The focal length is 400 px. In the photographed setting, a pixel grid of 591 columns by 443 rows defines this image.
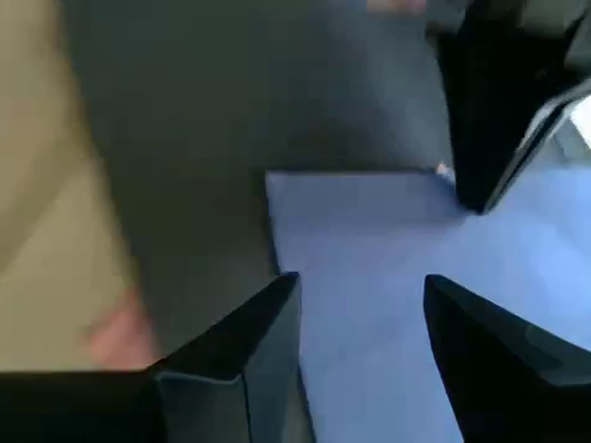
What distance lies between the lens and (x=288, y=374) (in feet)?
0.298

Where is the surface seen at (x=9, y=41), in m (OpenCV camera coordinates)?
(-0.085, -0.054, 0.125)

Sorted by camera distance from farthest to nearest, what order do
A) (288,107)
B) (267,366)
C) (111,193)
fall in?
(288,107) → (111,193) → (267,366)

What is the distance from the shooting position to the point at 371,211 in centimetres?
15.2

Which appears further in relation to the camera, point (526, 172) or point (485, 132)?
point (526, 172)

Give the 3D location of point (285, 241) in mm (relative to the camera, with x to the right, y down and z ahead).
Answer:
(-3, 7, 135)

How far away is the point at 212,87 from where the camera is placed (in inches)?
5.71

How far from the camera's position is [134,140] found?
0.421 ft

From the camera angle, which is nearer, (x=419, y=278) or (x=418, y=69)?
(x=419, y=278)

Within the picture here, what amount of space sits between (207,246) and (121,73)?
6.4 centimetres

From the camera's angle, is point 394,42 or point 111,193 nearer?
point 111,193

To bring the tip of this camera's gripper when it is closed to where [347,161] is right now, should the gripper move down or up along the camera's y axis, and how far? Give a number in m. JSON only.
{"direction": "up", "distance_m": 0.042}

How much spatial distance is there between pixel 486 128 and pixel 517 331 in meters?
0.094

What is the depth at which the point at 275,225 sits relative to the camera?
0.445ft

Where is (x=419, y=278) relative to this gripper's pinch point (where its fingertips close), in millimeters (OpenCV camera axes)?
(27, 3, 41)

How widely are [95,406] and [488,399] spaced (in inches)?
2.53

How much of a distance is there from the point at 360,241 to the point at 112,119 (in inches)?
3.57

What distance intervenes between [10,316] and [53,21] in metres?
0.092

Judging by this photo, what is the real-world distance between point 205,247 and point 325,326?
46mm

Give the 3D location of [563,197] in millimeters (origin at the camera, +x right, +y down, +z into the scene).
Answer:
(141, -13, 198)

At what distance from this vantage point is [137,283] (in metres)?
0.115

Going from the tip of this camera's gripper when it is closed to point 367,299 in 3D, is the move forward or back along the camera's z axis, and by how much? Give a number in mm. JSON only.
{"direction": "forward", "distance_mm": 30}

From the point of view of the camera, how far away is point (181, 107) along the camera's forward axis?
0.138m

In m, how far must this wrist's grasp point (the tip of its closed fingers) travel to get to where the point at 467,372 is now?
0.036

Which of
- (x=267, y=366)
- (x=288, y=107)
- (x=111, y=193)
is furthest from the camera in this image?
(x=288, y=107)

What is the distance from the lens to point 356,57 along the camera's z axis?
0.584ft

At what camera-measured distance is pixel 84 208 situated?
11.7 centimetres
